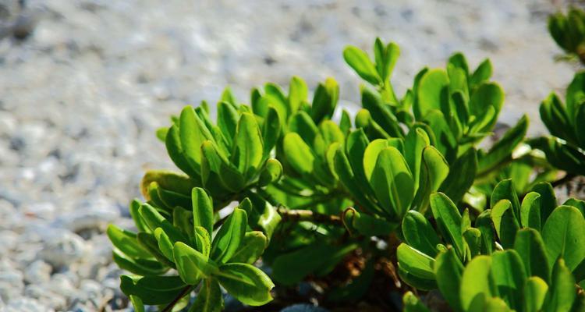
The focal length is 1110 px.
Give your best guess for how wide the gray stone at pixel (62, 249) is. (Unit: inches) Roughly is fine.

2 inches.

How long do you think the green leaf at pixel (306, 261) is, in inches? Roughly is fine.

4 inches.

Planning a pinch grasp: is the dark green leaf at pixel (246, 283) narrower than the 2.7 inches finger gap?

Yes.

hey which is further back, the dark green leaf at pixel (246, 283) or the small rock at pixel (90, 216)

The small rock.

